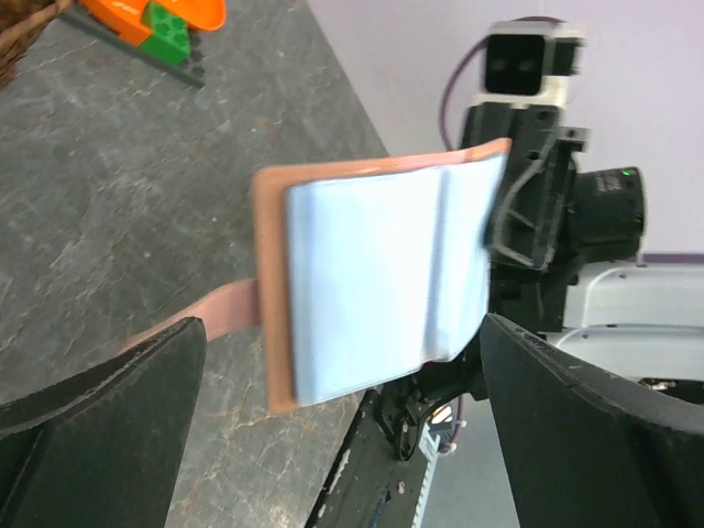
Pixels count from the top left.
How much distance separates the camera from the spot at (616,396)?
82 millimetres.
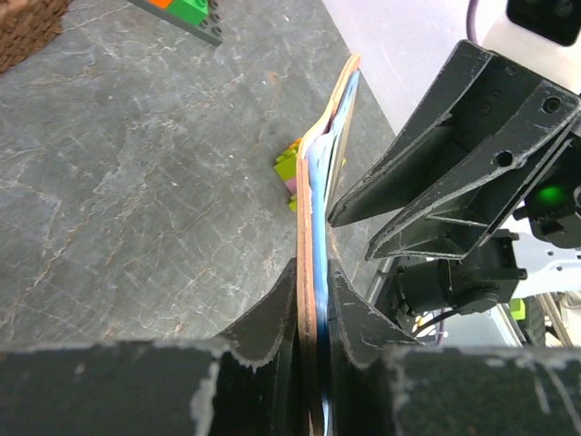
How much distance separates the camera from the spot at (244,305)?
322 millimetres.
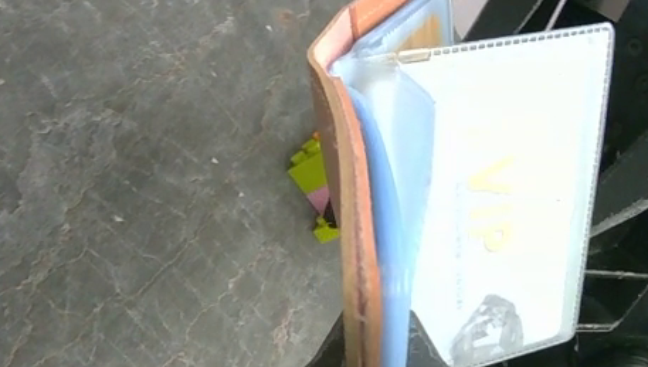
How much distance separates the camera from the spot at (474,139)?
139 millimetres.
